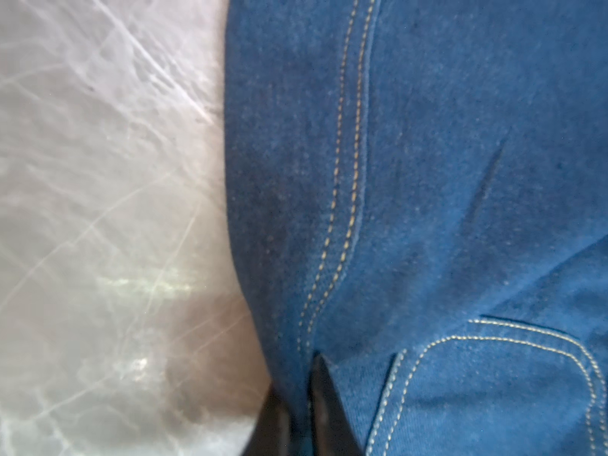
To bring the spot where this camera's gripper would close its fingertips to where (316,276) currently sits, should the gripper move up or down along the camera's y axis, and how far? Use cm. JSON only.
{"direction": "up", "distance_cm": 3.3}

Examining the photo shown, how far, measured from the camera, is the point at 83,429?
0.276 feet

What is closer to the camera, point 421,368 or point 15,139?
point 15,139

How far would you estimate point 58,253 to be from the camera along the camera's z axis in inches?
3.03

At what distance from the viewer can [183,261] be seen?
8.6cm

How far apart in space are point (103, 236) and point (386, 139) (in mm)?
96

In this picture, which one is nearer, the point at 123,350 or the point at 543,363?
the point at 123,350

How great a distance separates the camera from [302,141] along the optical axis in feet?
0.283

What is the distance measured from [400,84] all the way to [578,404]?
14.9cm

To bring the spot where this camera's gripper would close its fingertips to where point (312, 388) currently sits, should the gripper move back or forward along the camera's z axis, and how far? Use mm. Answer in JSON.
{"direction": "back", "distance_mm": 18}

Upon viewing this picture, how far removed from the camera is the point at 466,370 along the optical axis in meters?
0.104

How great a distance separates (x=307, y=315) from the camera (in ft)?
0.301

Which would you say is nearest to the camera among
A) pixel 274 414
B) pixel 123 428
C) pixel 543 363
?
pixel 274 414

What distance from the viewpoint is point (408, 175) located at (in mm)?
89

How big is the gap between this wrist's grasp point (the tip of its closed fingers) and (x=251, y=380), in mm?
18

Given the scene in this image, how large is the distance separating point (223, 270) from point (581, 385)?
0.522 feet

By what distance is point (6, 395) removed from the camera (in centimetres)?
7.8

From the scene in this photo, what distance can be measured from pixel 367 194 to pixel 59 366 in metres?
0.112

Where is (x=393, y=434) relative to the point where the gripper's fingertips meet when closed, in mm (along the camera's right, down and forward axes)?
(38, 29, 10)

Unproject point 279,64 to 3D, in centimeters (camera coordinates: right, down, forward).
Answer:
(-0.8, -5.1, 8.3)

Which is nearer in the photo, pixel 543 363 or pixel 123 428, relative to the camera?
pixel 123 428

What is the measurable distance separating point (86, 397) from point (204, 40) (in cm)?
11.4

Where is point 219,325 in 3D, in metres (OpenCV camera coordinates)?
(-0.030, 0.032, 0.091)

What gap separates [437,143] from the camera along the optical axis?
0.089 meters

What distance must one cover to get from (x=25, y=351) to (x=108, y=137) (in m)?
0.066

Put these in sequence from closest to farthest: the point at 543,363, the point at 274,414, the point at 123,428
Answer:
the point at 274,414 < the point at 123,428 < the point at 543,363

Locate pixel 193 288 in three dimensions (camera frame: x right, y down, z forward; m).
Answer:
(-0.038, 0.019, 0.087)
